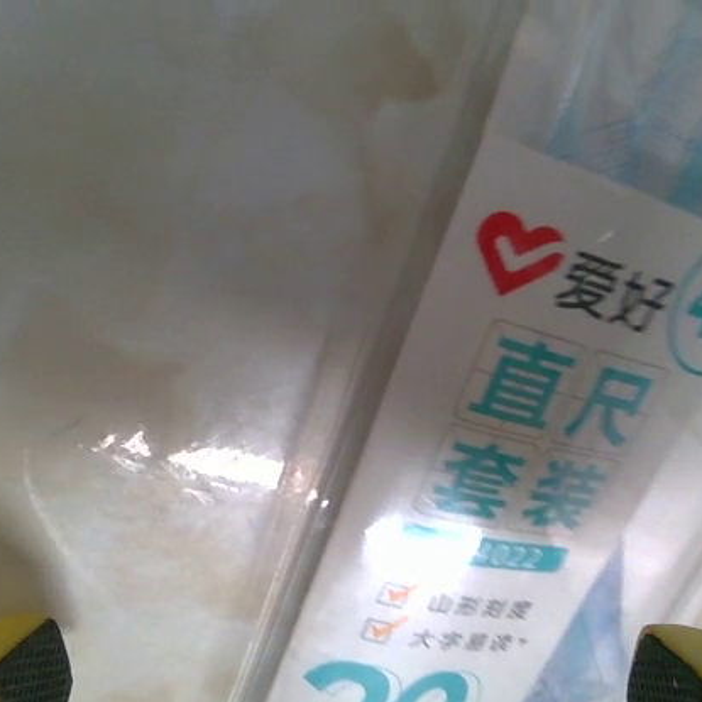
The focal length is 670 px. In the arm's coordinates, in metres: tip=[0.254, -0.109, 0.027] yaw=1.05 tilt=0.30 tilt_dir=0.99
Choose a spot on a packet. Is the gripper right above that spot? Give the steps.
Packet: at (523, 508)
Spot straight below the gripper: (325, 597)
Error right in the picture ≈ 0.030 m
Error up in the picture ≈ 0.014 m
Picture right, in the arm's axes = (cos(yaw), sin(yaw)) = (cos(1.05), sin(1.05)) = (0.498, 0.867)
Picture up, in the arm's axes = (-sin(yaw), cos(yaw)) = (-0.867, 0.498)
Move = error right × picture right + error up × picture up = 0.030 × (0.498, 0.867) + 0.014 × (-0.867, 0.498) = (0.003, 0.033) m
Target = tip + move = (0.254, -0.109) + (0.003, 0.033) = (0.257, -0.076) m
Distance to move = √(0.003² + 0.033²) = 0.033 m
Lined up (within 0.02 m)? 0.033 ≥ 0.02, so no
